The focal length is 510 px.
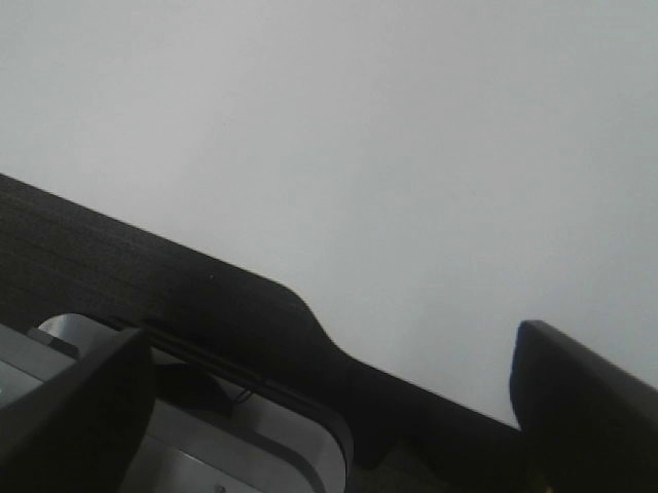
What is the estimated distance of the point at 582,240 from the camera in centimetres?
29.5

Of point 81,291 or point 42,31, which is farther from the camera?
point 81,291

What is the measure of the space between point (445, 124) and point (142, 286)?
927mm

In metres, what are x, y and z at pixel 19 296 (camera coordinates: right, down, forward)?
(-0.694, 0.151, 1.162)

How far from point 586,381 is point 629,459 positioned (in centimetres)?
1.5

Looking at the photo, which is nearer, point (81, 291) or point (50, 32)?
point (50, 32)

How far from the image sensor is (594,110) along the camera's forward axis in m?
0.304

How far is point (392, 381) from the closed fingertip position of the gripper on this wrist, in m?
0.197

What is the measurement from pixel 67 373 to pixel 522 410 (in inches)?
3.70

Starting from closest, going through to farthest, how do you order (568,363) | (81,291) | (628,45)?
(568,363) → (628,45) → (81,291)

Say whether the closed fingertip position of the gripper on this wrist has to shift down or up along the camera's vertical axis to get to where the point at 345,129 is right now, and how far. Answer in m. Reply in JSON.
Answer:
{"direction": "up", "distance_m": 0.094}

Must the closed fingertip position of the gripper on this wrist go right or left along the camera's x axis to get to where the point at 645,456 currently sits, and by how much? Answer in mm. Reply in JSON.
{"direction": "right", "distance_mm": 46}

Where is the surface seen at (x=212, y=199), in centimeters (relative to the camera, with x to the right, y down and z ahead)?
(-7.5, -1.9, 33.1)

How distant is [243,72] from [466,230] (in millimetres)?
177

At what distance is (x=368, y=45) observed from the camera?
331mm

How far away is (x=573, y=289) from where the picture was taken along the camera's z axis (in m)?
0.292

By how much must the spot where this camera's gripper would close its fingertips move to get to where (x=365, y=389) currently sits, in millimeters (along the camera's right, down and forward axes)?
(21, 65, 188)

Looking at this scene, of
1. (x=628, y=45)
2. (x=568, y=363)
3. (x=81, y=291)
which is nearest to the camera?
(x=568, y=363)

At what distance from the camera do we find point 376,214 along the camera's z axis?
31.4 centimetres

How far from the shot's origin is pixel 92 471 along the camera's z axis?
9.2 centimetres

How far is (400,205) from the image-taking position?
0.313 m

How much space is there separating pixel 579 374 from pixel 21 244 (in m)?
1.297

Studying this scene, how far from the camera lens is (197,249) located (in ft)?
1.071

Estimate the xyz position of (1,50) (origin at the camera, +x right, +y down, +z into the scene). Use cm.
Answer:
(-23.2, -12.6, 36.7)

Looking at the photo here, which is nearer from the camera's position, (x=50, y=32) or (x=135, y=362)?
(x=135, y=362)

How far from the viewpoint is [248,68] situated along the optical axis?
34.0 cm

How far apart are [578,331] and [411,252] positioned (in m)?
0.100
